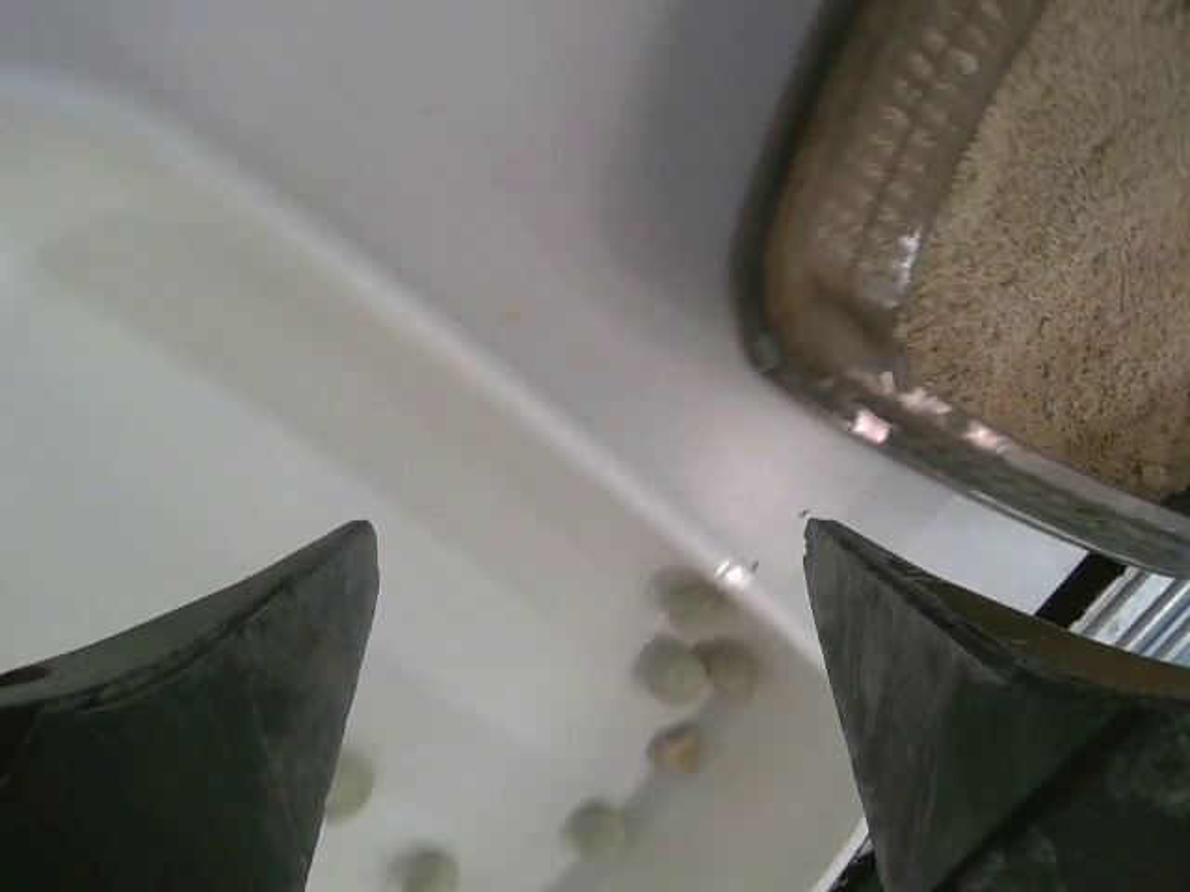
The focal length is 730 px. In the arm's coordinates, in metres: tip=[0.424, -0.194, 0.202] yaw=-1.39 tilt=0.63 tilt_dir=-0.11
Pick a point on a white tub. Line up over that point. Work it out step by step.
White tub: pixel (473, 354)
Spot straight below the gripper: (508, 376)
Error right in the image ≈ -0.016 m
Error up in the image ≈ 0.011 m
Image right, in the arm's axes = (cos(yaw), sin(yaw)) = (cos(-1.39), sin(-1.39)) = (0.180, -0.984)
Image up, in the arm's axes = (-sin(yaw), cos(yaw)) = (0.984, 0.180)
Move = error right * image right + error up * image up = -0.016 * (0.180, -0.984) + 0.011 * (0.984, 0.180) = (0.008, 0.018) m
Goal = tip + move = (0.424, -0.194) + (0.008, 0.018) = (0.432, -0.176) m
Distance to move = sqrt(0.008^2 + 0.018^2) = 0.01970 m
Lined up before the move (within 0.02 m)? 0.01970 < 0.02, so yes
